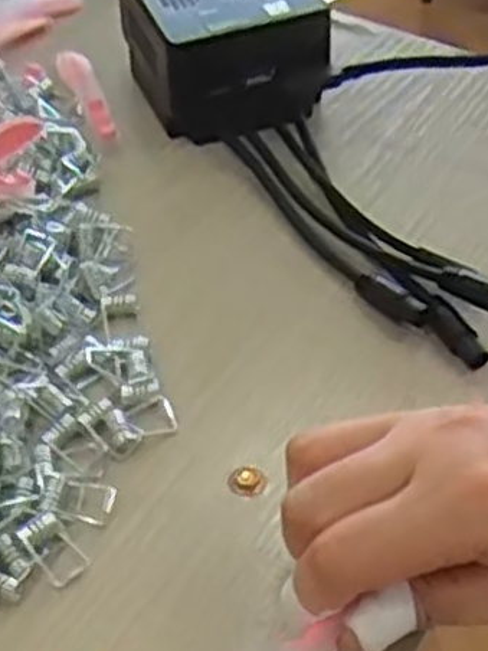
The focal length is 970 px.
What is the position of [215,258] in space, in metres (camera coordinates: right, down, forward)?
(-0.011, -0.026, 0.395)

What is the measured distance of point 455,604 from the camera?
256 mm

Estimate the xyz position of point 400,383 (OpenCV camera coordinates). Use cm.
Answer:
(5.6, 2.1, 35.1)

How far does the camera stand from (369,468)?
0.259 metres

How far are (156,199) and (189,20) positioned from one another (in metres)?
0.074

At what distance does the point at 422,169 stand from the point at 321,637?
23.2cm

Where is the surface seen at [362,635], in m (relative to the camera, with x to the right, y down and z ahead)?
(0.032, 0.084, 0.255)

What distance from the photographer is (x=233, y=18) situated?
1.403ft

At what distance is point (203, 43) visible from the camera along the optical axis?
1.401 ft

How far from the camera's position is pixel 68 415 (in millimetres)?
334

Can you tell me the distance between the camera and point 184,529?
0.311 m

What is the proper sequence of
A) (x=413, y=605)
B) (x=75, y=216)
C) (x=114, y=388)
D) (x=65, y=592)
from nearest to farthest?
(x=413, y=605) → (x=65, y=592) → (x=114, y=388) → (x=75, y=216)

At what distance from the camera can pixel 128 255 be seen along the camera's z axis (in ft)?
1.286

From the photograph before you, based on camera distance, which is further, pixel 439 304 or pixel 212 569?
pixel 439 304

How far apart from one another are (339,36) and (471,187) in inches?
5.23

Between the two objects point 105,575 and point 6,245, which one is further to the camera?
point 6,245

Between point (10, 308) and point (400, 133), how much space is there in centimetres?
19.4

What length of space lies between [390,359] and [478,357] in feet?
0.102

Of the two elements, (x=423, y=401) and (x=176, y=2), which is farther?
(x=176, y=2)

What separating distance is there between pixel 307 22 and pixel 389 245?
0.352 feet

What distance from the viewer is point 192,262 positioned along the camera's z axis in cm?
39.4

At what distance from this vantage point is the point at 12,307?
1.170 feet

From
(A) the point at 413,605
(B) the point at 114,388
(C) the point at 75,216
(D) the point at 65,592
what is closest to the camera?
(A) the point at 413,605
